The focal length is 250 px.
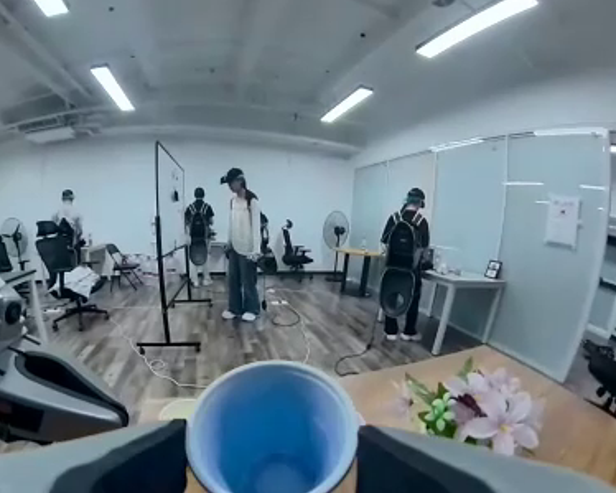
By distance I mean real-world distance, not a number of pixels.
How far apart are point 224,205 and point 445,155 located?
377.6 cm

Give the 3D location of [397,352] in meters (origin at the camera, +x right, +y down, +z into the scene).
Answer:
(0.906, 0.990, 2.264)

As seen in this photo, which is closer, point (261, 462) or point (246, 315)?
point (261, 462)

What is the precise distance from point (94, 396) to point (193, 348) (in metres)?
2.151

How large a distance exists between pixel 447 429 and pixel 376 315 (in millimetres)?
2965

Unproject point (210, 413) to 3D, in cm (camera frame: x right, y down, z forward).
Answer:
(-4.0, 6.9, 8.4)

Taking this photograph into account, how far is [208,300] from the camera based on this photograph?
122.97 inches

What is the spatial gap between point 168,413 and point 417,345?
2696 millimetres

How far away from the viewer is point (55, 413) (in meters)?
0.079

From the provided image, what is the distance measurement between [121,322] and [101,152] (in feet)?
11.902

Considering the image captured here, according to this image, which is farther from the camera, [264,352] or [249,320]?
[249,320]

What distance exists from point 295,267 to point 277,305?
199.8 centimetres

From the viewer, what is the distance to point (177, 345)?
181.1 cm

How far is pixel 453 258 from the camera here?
2576 millimetres

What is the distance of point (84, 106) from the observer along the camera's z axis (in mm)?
3324

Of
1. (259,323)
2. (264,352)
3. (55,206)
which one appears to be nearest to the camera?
(264,352)

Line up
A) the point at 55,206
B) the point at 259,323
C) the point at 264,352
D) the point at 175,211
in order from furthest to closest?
1. the point at 55,206
2. the point at 259,323
3. the point at 175,211
4. the point at 264,352

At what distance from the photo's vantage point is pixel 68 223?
2.327 metres

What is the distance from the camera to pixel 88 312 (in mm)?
2259

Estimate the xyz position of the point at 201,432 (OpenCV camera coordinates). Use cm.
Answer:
(-4.1, 7.4, 7.6)

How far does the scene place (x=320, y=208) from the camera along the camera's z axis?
5399mm

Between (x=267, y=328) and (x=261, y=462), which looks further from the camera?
(x=267, y=328)

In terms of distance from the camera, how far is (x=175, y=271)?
14.132 ft
